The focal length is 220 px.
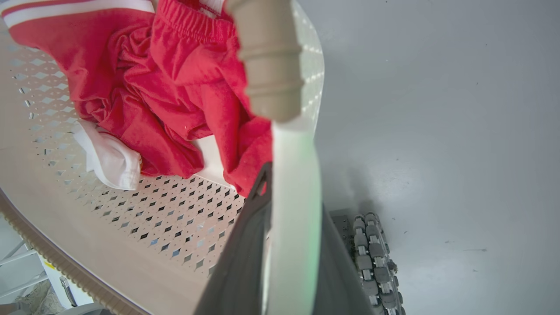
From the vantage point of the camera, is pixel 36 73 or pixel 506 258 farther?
pixel 506 258

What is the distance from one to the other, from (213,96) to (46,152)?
0.20 m

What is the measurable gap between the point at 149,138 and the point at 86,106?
2.93 inches

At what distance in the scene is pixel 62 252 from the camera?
6.36 inches

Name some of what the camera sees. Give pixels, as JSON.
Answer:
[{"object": "perforated walls", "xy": [153, 227]}]

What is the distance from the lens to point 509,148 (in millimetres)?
300

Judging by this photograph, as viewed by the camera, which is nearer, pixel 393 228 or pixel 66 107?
pixel 66 107

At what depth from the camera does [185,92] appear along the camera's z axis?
0.21 m

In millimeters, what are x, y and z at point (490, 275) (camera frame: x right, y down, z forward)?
(403, 228, 381)

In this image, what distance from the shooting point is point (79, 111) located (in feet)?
0.78

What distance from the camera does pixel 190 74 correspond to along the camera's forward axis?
187 mm

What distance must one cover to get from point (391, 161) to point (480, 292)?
33.7cm

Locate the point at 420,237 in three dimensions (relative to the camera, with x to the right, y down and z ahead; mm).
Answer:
(269, 156, 398)

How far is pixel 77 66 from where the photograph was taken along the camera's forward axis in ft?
0.67

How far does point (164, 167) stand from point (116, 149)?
0.05 m

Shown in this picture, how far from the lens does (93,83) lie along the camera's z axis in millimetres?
219

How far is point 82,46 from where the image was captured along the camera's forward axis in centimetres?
20.3
